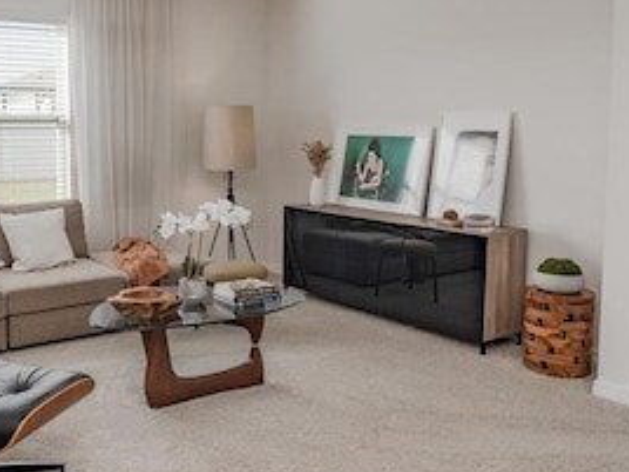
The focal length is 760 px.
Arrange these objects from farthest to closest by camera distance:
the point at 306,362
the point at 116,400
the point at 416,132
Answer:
the point at 416,132 → the point at 306,362 → the point at 116,400

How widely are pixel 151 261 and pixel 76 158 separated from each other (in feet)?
3.92

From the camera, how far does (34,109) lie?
5119 mm

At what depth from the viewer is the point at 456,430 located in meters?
3.43

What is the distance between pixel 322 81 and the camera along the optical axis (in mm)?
5928

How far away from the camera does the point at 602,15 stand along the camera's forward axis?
168 inches

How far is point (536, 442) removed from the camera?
3345 millimetres

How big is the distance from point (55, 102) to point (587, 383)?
12.4ft

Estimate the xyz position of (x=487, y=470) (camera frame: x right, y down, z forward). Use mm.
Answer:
(627, 880, 3061)

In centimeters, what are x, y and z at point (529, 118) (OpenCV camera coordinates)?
(122, -70, 466)

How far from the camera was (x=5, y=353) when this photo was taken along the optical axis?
4.12 meters

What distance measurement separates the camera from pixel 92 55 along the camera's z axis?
5200 millimetres

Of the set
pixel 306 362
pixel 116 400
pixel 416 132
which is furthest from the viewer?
pixel 416 132

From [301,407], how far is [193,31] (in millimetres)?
3411

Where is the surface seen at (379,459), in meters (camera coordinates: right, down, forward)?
(0.23, 0.87, 3.10)

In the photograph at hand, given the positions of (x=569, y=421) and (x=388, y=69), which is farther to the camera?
(x=388, y=69)

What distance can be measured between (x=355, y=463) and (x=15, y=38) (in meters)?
3.70

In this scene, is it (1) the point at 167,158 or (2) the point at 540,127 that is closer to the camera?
(2) the point at 540,127

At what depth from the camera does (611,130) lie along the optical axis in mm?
3796

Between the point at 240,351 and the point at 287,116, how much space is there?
8.17 ft

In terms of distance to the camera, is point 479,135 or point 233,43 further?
point 233,43

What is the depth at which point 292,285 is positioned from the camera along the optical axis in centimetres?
578

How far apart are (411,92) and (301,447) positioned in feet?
9.54
